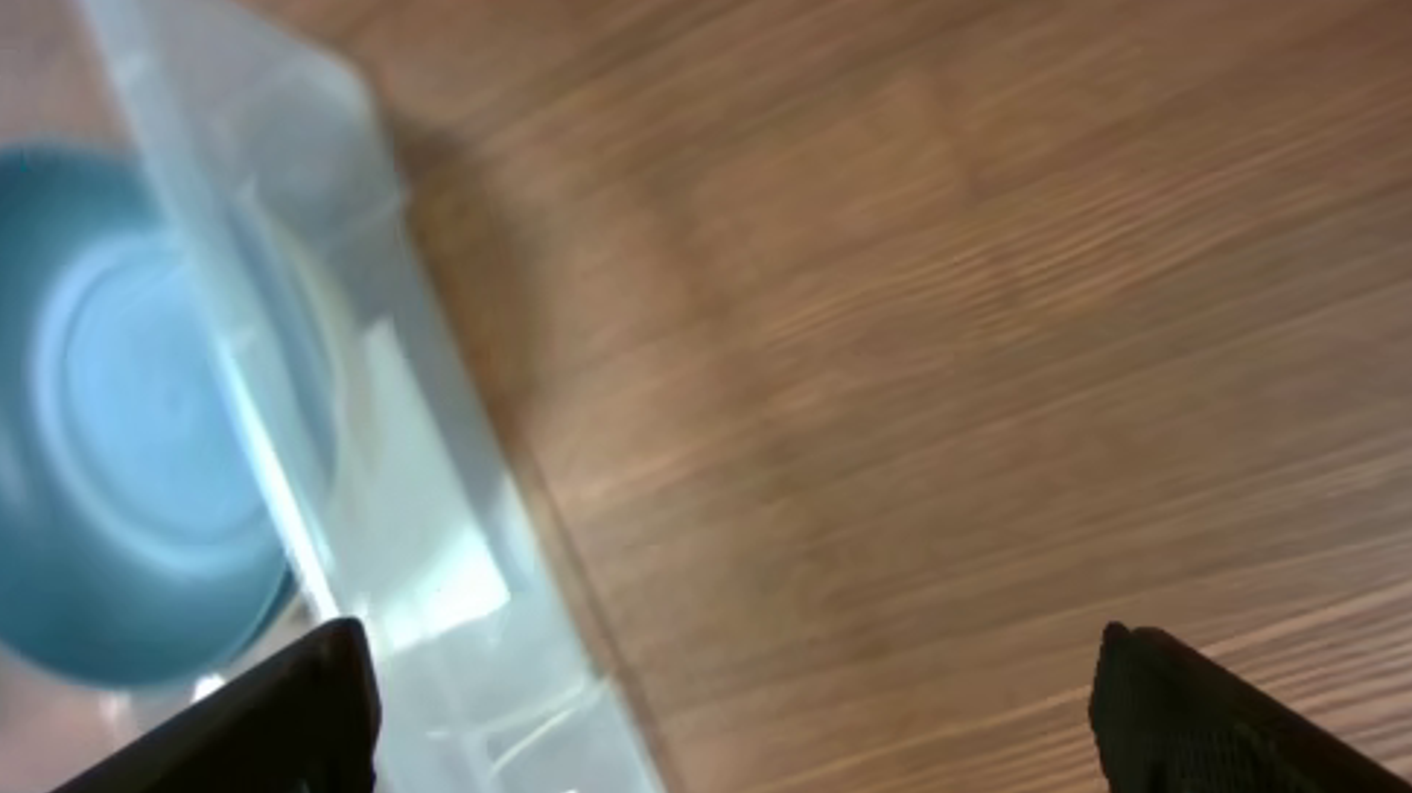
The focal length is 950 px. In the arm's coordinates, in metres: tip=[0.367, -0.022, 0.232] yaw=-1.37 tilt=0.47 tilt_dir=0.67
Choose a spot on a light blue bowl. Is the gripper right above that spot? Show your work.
Light blue bowl: pixel (56, 450)
Where the gripper would land: (917, 415)
Offset right in the picture ≈ -0.350 m
Offset up in the picture ≈ -0.025 m
Picture right, in the arm's axes = (cos(yaw), sin(yaw)) = (cos(-1.37), sin(-1.37)) = (0.199, -0.980)
Picture up, in the arm's axes = (-sin(yaw), cos(yaw)) = (0.980, 0.199)
Move = offset right × picture right + offset up × picture up = -0.350 × (0.199, -0.980) + (-0.025) × (0.980, 0.199) = (-0.094, 0.338) m
Goal = tip + move = (0.367, -0.022) + (-0.094, 0.338) = (0.273, 0.316) m
Distance to move = √((-0.094)² + 0.338²) = 0.351 m
Lined up (within 0.02 m)? 0.351 ≥ 0.02, so no
